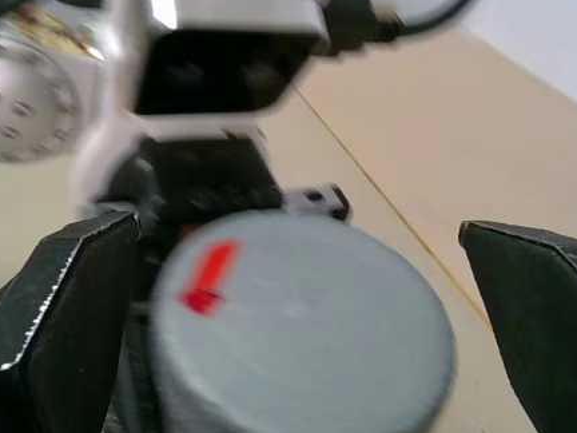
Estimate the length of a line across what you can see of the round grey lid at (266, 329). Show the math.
Physical span: about 4.9 cm
Edges: (152, 315), (452, 353)
Apparent span = sqrt((452 - 152)^2 + (353 - 315)^2) = 302 px
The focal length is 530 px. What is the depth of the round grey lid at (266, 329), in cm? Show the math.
Depth = focal length * physical span / apparent span = 530 * 4.9 / 302 = 8.6 cm
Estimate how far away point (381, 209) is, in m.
0.45
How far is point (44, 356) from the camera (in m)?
0.06
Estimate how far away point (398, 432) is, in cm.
7.4
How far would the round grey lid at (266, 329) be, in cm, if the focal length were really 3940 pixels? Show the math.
Depth = focal length * physical span / apparent span = 3940 * 4.9 / 302 = 63.9 cm
